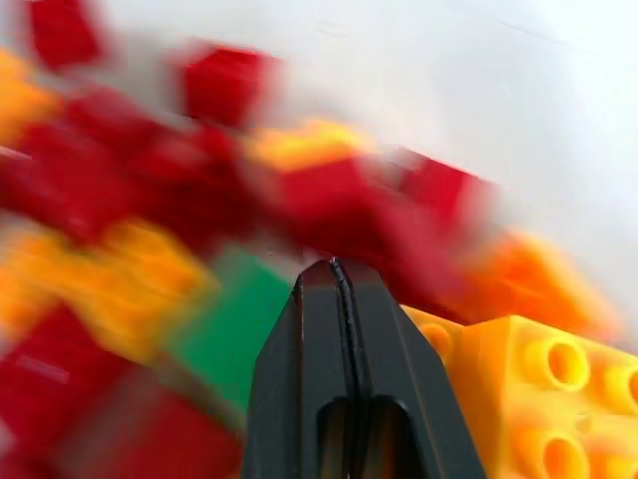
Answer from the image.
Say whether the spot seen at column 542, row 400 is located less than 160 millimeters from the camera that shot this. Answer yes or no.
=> Yes.
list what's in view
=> toy bricks, gripper fingers, pale surface
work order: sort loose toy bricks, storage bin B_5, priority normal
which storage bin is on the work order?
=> the work order gives storage bin B_5.
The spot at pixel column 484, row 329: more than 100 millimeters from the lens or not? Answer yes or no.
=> No.
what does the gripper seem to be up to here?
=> it seems to be picking through a pile of toy bricks.
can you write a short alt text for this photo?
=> a dark gripper reaches into a blurry heap of colorful toy bricks on a pale surface.
